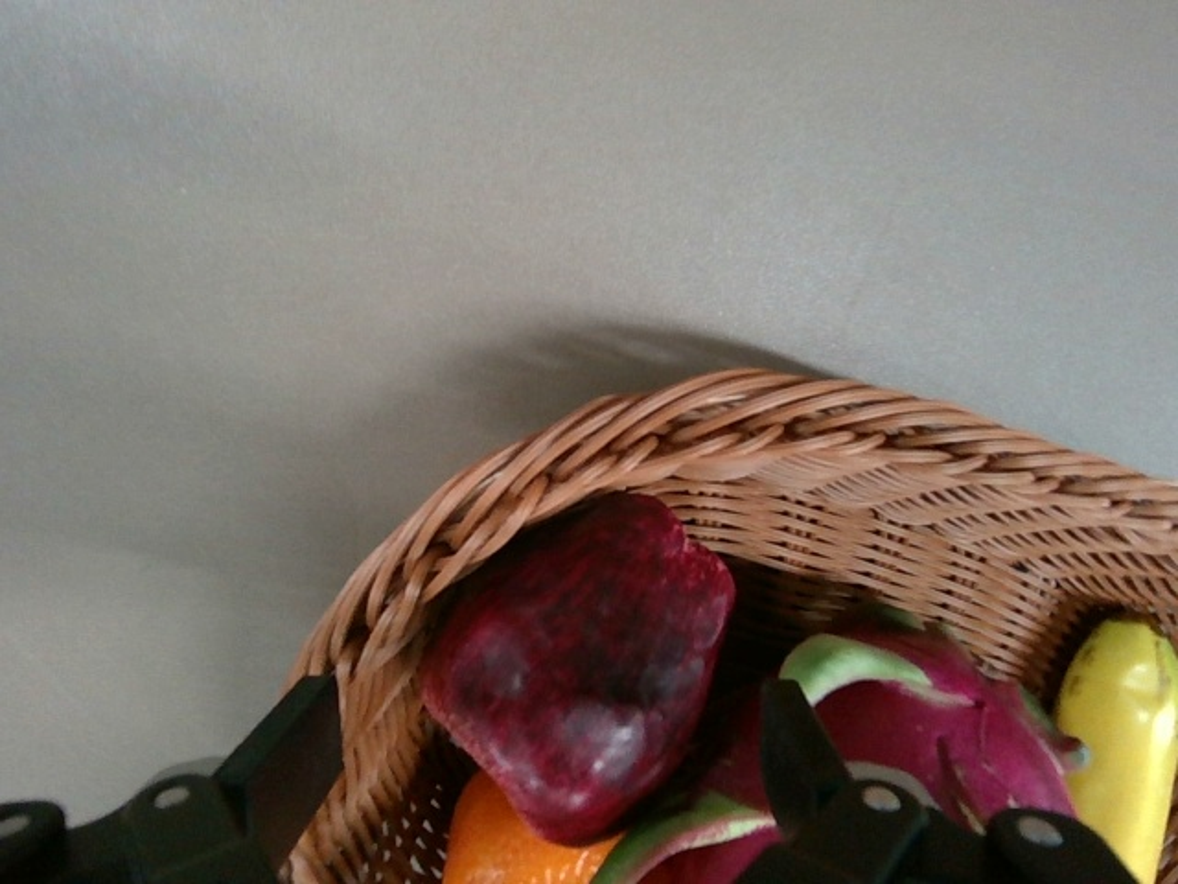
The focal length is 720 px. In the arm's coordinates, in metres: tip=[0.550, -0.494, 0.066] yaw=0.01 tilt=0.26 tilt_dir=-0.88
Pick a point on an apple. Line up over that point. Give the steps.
Apple: at (578, 656)
Going straight down, the gripper lands at: (550, 719)
Gap right in the image ≈ 0.007 m
Gap up in the image ≈ 0.018 m
Image right, in the arm's axes = (cos(yaw), sin(yaw)) = (cos(0.01), sin(0.01)) = (1.000, 0.010)
Image up, in the arm's axes = (-sin(yaw), cos(yaw)) = (-0.010, 1.000)
Move = gap right · image right + gap up · image up = 0.007 · (1.000, 0.010) + 0.018 · (-0.010, 1.000) = (0.007, 0.018) m
Target = tip + move = (0.550, -0.494) + (0.007, 0.018) = (0.557, -0.476) m
Length of the move = √(0.007² + 0.018²) = 0.019 m
Lined up before moving (within 0.02 m)? 0.019 < 0.02, so yes
